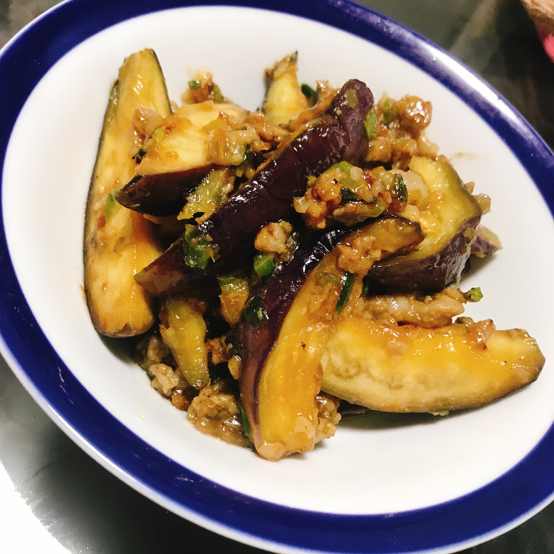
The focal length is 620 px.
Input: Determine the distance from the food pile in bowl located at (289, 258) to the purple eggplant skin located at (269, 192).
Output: 0.020 metres
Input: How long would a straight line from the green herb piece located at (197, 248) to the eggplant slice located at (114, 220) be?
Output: 0.032 metres
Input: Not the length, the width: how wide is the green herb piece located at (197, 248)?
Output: 0.008 metres
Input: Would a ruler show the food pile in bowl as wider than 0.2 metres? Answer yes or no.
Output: no
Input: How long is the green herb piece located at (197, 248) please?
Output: 0.013 metres
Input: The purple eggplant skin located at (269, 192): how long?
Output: 0.084 metres
